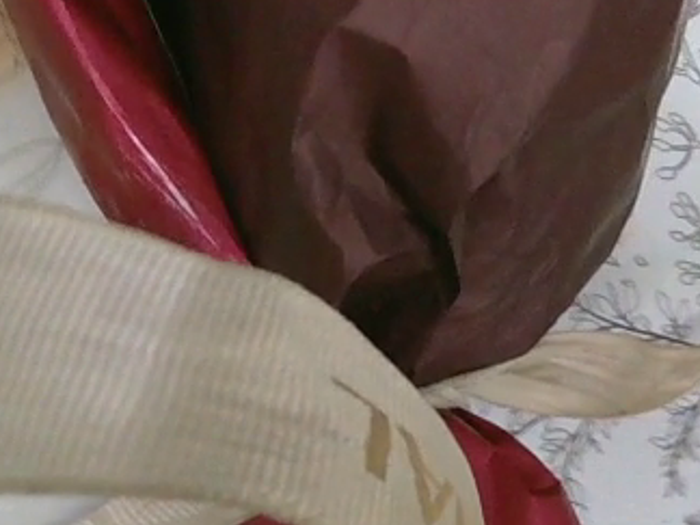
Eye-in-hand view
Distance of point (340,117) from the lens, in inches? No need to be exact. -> About 4 inches
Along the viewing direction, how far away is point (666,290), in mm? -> About 196 millimetres
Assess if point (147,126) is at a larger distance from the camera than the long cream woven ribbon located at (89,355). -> Yes
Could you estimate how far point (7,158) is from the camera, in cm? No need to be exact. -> About 16 centimetres
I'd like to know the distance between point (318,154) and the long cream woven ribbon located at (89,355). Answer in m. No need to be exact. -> About 0.05 metres
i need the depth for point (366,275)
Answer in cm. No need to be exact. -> About 11 centimetres
